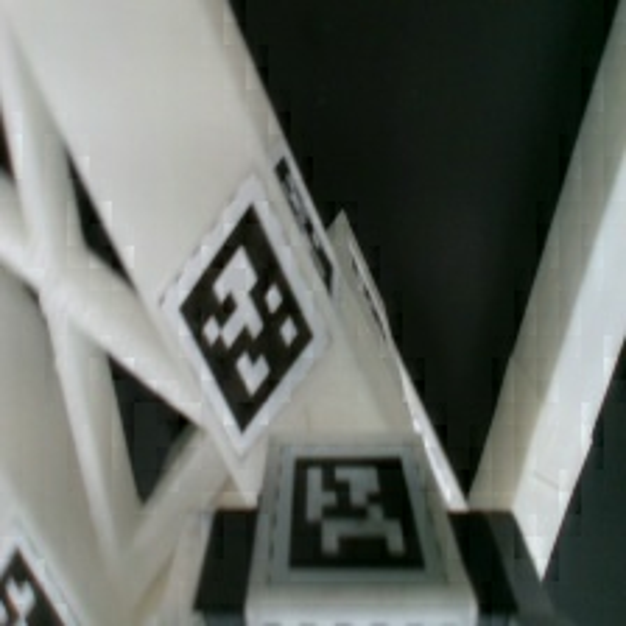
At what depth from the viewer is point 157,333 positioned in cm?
9.9

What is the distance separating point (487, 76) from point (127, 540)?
15.8 centimetres

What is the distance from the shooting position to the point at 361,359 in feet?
0.31

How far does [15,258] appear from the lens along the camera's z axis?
0.10m

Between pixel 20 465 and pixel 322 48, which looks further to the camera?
pixel 322 48

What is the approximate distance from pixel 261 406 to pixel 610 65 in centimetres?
15.9

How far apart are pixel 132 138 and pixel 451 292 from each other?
5.64 inches

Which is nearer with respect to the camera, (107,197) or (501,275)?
(107,197)

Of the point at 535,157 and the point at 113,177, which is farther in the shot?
the point at 535,157

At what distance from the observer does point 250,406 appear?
0.09 meters

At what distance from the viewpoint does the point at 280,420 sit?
94 mm

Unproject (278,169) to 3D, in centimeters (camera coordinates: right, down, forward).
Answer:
(-0.8, -1.6, 9.0)

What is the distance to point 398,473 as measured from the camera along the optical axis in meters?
0.07

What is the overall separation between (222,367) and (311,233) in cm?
2.5

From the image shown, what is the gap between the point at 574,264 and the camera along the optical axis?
16.6 centimetres

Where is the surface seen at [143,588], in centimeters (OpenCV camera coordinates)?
(-4.3, 4.0, 11.1)

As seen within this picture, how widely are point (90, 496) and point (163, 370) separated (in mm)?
29

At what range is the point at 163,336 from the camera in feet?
0.30

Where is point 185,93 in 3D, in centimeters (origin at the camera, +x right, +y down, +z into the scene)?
(-2.5, -2.3, 8.3)

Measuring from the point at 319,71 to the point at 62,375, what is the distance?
0.377 ft

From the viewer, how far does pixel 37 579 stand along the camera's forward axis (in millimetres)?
100
